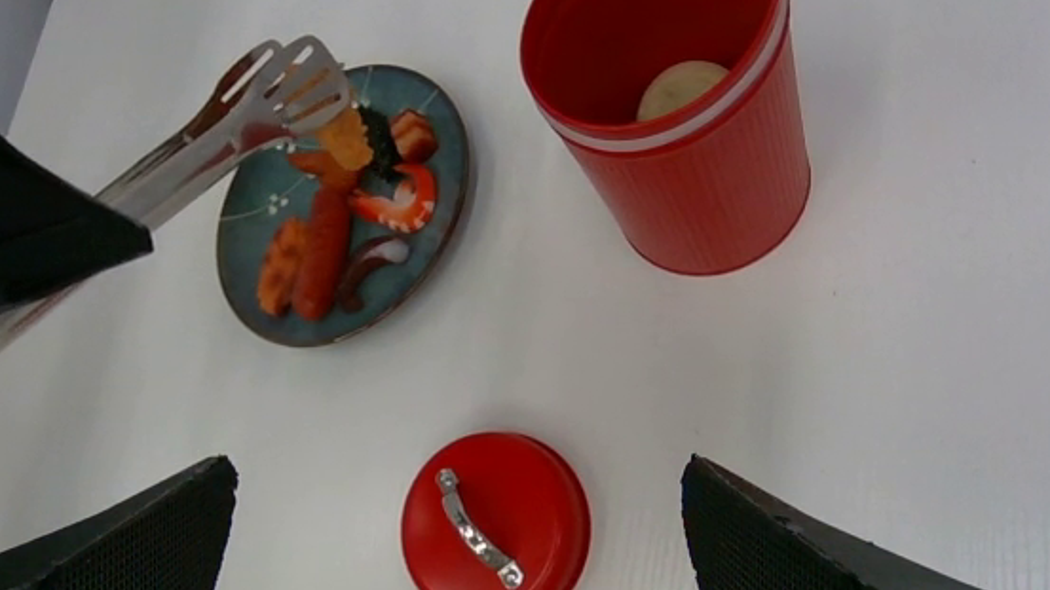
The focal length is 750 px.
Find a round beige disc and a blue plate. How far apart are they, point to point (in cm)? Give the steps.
Round beige disc: pixel (680, 84), depth ≈ 37.5 cm
Blue plate: pixel (270, 192), depth ≈ 56.2 cm
Difference across the image ≈ 25.8 cm
Depth difference = 56.2 - 37.5 = 18.7 cm
Total distance = √(difference across the image² + depth difference²) = √(25.8² + 18.7²) = 31.9 cm
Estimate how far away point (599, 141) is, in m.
0.293
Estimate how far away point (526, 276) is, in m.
0.456
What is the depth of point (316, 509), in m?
0.479
